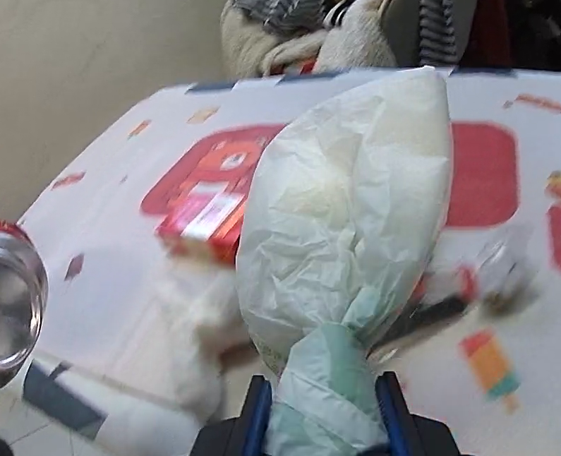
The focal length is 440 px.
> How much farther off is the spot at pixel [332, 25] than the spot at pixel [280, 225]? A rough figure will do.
0.73 m
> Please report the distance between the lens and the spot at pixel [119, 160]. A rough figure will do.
0.60 m
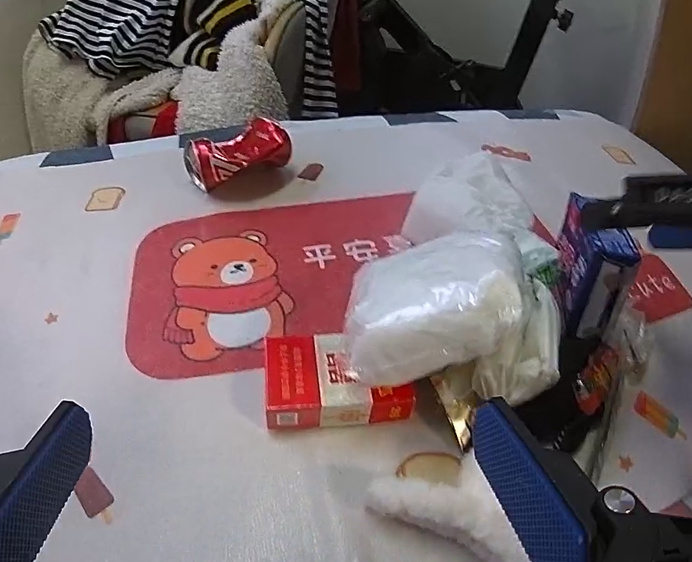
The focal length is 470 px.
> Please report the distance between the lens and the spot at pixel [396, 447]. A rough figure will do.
0.27 m
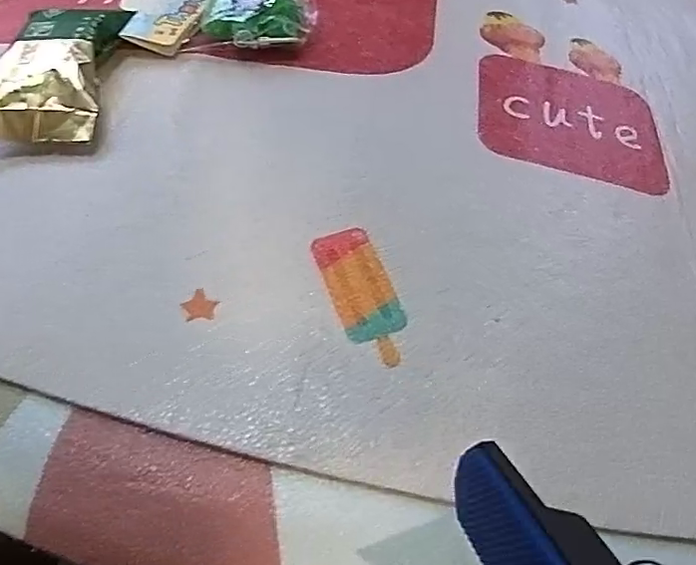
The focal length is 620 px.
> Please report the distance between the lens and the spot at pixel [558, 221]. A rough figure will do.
0.23 m
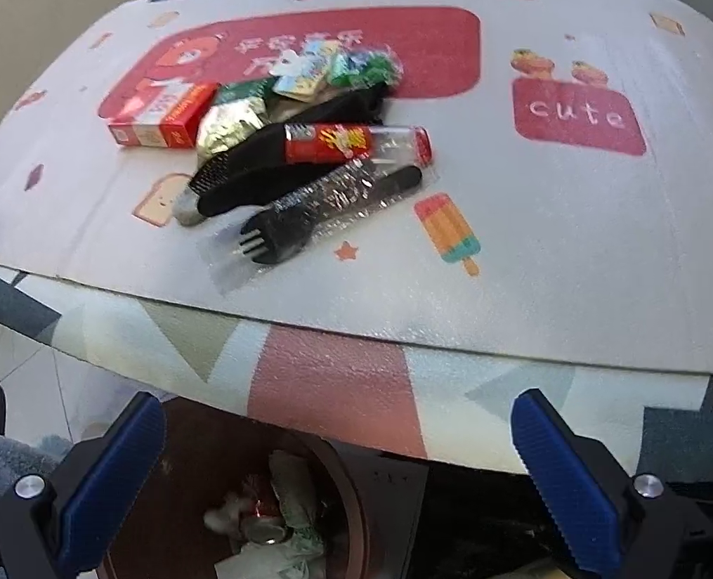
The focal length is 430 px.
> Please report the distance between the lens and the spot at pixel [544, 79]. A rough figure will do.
0.28 m
